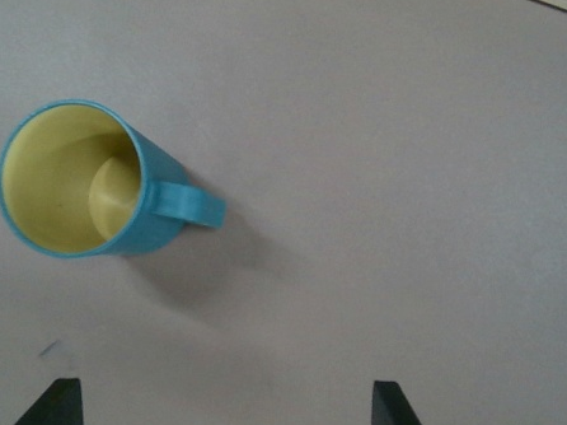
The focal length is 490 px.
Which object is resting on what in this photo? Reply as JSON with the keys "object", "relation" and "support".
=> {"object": "blue cup", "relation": "on", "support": "plain grey surface"}
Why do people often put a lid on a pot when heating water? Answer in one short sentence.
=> A lid keeps heat in, so the water boils faster.
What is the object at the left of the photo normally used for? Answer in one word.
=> Drinking
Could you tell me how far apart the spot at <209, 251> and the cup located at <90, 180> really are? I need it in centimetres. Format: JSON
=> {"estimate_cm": 9.7}
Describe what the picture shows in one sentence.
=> A blue cup with a yellow inside and a blue handle sits on a plain grey surface, with two dark gripper tips showing at the bottom edge.
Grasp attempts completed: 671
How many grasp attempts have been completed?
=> 671 grasp attempts have been completed.
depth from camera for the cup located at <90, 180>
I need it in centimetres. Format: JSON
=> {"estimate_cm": 33.7}
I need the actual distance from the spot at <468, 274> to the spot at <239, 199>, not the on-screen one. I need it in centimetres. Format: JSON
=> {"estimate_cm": 15.6}
